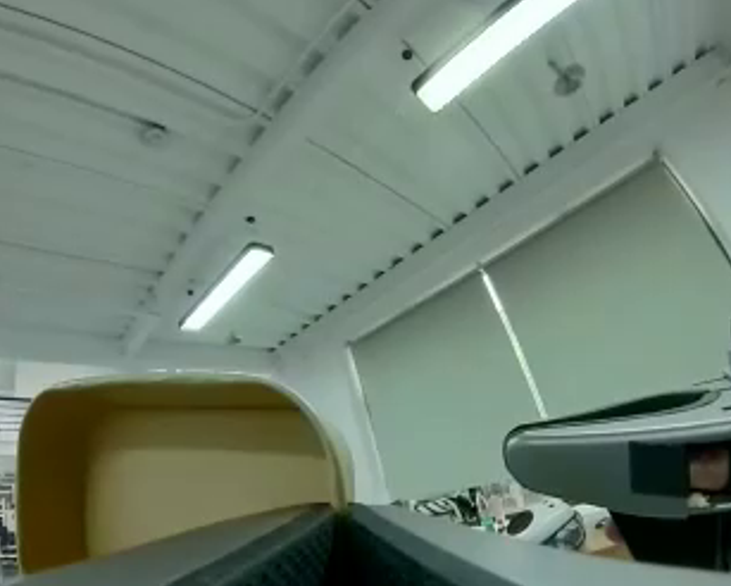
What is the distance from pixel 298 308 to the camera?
13.117 feet

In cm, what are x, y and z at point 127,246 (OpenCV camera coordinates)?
(-207.5, -44.9, 278.2)

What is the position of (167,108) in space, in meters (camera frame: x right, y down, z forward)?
(-1.149, -1.130, 1.865)

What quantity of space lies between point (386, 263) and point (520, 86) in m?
1.904

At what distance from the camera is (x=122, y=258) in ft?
9.525

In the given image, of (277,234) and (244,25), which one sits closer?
(244,25)

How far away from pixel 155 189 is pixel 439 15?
2.138 metres

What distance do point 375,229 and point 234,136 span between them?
1370mm

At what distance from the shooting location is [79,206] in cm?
230.3

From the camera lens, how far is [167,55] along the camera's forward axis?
5.282ft

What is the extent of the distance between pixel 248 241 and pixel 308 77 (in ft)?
4.540

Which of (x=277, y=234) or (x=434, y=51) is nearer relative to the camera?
(x=434, y=51)

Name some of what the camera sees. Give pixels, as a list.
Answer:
- container [172, 465]

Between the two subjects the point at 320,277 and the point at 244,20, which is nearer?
the point at 244,20

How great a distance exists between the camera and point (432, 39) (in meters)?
1.772

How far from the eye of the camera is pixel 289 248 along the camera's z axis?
3118 millimetres

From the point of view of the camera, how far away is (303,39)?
1.699 metres

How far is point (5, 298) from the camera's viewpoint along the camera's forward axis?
288.0 cm
